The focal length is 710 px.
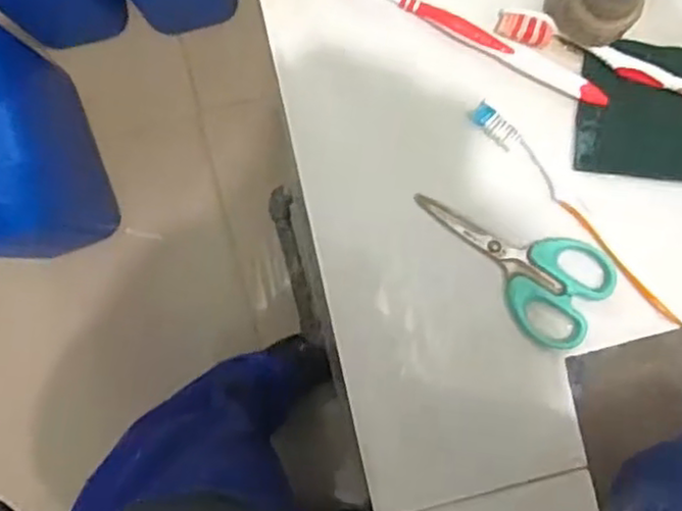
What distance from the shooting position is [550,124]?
1.356 ft

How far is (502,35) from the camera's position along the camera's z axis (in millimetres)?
407

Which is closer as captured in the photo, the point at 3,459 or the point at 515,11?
the point at 515,11

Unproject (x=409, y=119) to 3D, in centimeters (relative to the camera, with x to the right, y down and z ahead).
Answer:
(4.1, -8.0, 41.5)

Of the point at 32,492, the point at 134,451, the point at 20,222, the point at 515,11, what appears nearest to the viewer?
the point at 515,11

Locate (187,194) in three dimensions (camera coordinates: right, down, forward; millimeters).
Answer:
(-340, -136, 1577)

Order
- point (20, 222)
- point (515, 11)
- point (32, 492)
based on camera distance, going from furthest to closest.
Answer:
point (32, 492) > point (20, 222) > point (515, 11)

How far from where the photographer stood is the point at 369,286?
415 mm

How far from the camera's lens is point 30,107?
994 mm

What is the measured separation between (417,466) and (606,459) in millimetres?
490

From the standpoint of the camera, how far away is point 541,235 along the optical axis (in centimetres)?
41.0

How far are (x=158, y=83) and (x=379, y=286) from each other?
1247mm

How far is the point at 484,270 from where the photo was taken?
0.41 metres

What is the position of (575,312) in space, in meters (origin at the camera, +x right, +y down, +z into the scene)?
(0.136, 0.033, 0.406)

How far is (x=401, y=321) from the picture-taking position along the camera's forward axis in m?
0.42

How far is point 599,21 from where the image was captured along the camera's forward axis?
378 millimetres

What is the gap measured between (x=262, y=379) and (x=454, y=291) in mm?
704

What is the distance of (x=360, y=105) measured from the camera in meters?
0.41

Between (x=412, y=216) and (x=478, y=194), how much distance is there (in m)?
0.04

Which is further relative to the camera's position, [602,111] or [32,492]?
[32,492]

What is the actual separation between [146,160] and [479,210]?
1.26 meters

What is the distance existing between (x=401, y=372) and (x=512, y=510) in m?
0.11

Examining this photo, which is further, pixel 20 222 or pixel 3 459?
pixel 3 459
